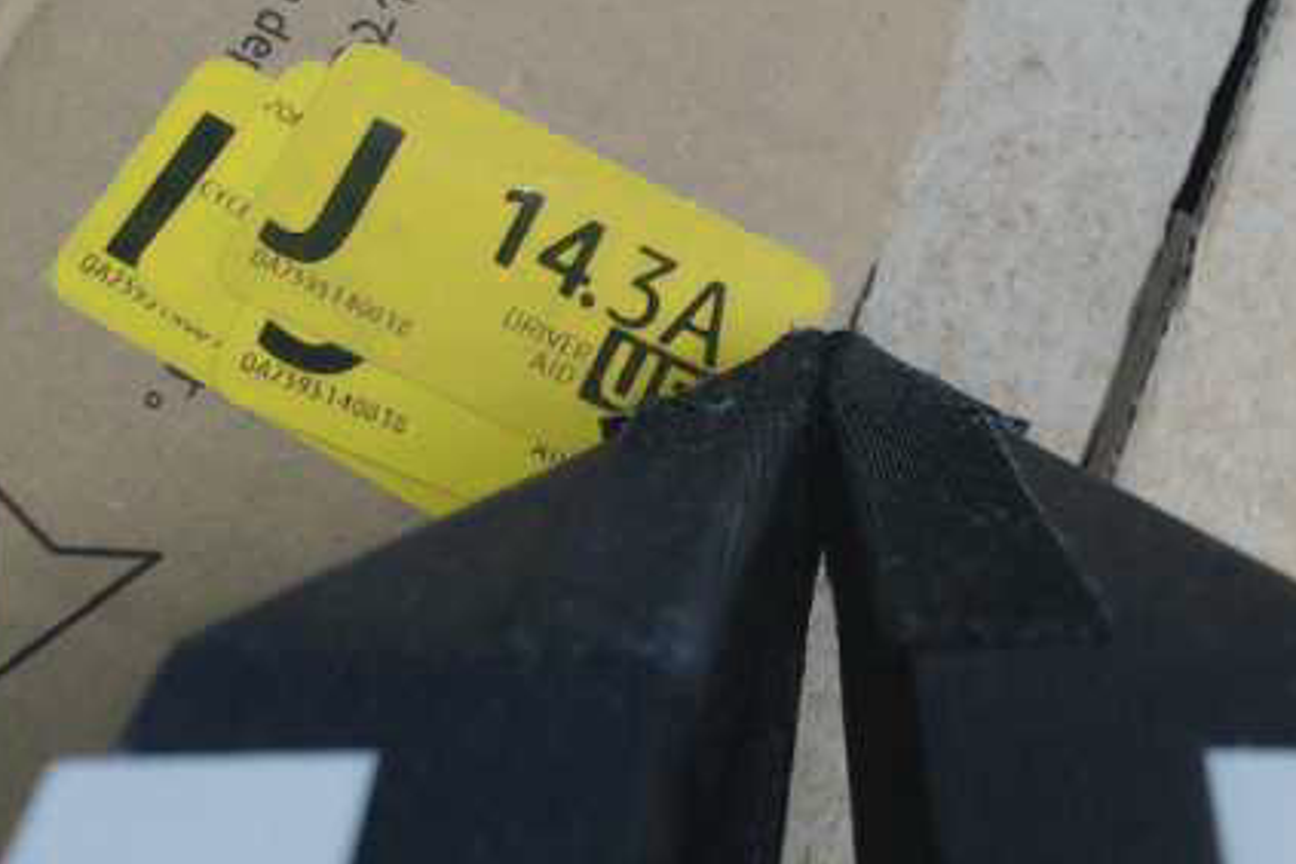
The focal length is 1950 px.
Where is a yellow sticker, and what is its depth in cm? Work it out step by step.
Location: (448, 286)
Edge pixels: (463, 404), (590, 152)
Size in the image = sqrt((590 - 463)^2 + (404 - 152)^2) = 282 px
Real size ≈ 2.7 cm
Depth = focal length * real size / size in the image = 1950 * 2.7 / 282 = 18.7 cm
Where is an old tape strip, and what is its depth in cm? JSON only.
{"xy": [1135, 29], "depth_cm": 20.6}
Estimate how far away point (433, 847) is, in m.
0.067
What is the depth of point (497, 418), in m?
0.177
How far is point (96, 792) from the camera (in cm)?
6.9
